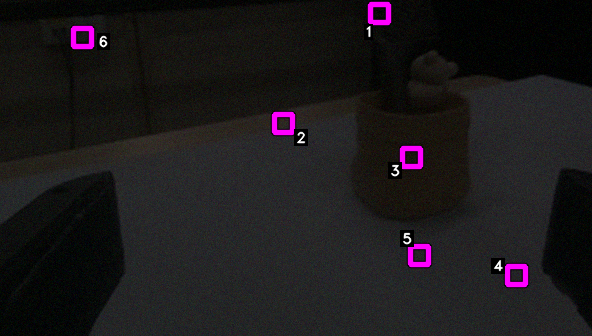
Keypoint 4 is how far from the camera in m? 0.274 metres
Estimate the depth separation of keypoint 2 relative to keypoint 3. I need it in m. 0.252 metres
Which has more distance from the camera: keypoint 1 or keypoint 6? keypoint 6
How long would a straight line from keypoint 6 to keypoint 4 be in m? 1.305 metres
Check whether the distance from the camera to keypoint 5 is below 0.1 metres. no
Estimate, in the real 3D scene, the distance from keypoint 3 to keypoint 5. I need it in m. 0.062 metres
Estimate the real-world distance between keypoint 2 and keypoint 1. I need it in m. 0.238 metres
